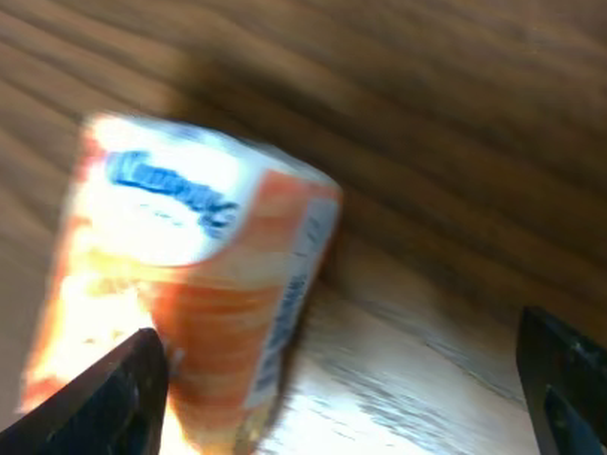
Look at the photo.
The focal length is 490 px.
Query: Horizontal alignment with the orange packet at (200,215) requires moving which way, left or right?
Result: Left, that's it.
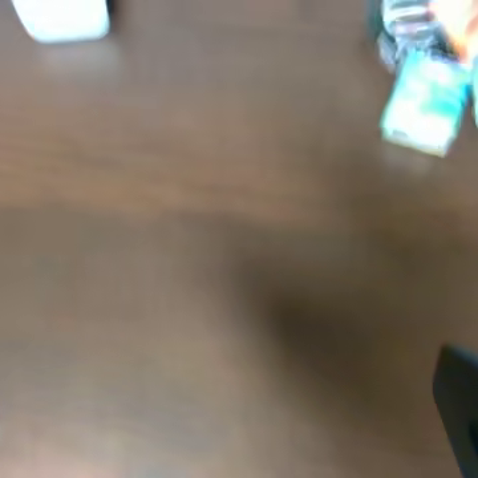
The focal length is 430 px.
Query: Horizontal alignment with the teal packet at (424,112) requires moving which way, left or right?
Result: Right, that's it.
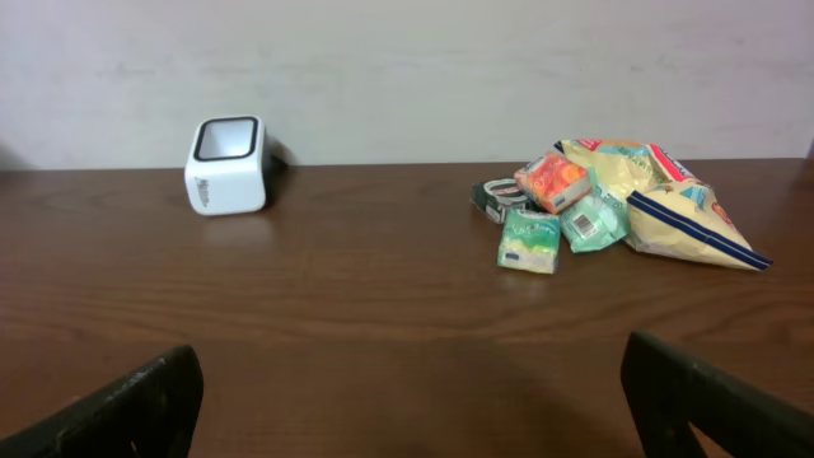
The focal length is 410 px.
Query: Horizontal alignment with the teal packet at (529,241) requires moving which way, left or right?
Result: Right, that's it.
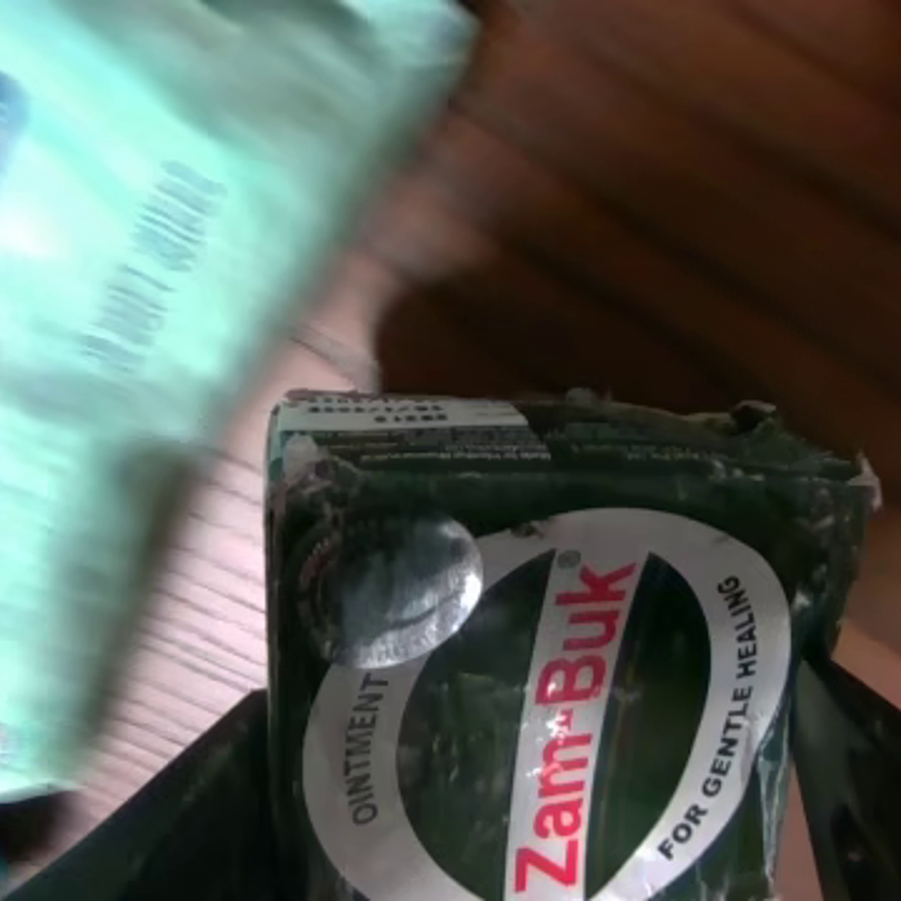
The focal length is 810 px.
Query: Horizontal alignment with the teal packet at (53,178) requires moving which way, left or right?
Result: Left, that's it.
